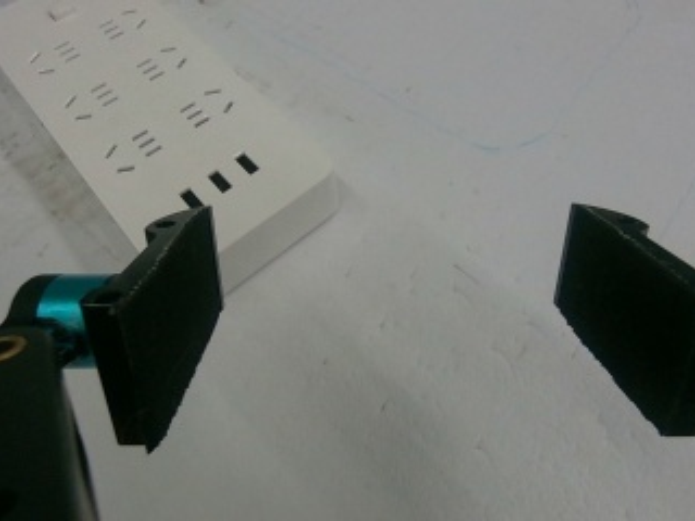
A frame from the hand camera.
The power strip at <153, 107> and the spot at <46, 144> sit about 3 inches from each other.
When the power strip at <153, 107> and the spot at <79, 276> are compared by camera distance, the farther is the power strip at <153, 107>.
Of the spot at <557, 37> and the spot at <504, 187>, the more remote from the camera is the spot at <557, 37>.
